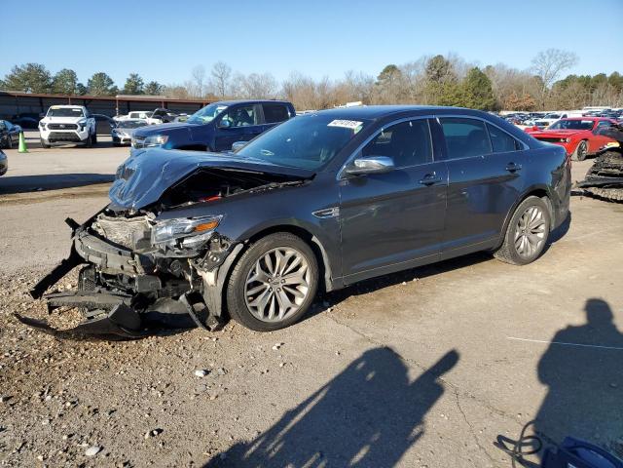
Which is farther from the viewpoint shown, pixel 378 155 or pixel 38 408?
pixel 378 155

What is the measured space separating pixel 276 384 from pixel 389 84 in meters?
77.8

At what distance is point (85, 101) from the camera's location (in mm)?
51375

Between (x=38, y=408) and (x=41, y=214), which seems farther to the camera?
(x=41, y=214)

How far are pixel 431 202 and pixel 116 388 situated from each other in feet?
10.4

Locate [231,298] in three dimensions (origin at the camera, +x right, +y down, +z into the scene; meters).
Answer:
(-0.61, 0.50, 3.85)

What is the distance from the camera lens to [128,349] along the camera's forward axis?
383 cm

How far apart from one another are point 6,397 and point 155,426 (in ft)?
3.48

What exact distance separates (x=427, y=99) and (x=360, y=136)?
56.9 m

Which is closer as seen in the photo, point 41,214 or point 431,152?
point 431,152

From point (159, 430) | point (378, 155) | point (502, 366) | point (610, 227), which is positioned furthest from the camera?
point (610, 227)

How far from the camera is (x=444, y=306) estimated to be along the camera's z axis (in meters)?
4.71

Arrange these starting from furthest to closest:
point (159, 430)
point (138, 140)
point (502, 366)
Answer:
point (138, 140) > point (502, 366) > point (159, 430)

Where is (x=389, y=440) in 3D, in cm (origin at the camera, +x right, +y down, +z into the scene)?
(44, 115, 280)

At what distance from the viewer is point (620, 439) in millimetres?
2820

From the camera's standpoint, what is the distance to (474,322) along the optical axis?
173 inches

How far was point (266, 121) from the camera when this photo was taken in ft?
41.0

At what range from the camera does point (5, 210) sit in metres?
8.65

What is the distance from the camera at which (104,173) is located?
14.4 metres

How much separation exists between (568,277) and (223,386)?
4112mm

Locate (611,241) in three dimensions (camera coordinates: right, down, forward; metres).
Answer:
(4.26, 0.10, 7.14)

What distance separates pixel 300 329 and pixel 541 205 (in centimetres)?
345

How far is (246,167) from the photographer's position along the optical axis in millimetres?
4043
